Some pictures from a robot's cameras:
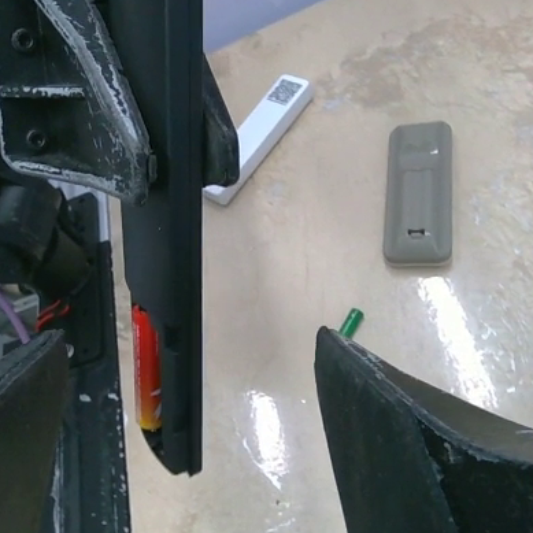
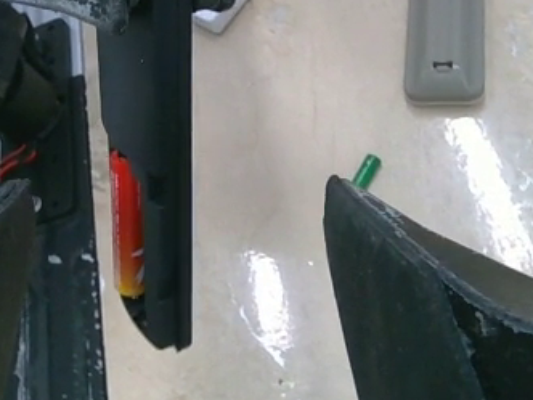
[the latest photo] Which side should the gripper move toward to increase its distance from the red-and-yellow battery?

right

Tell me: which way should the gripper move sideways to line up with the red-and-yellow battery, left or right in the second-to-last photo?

left

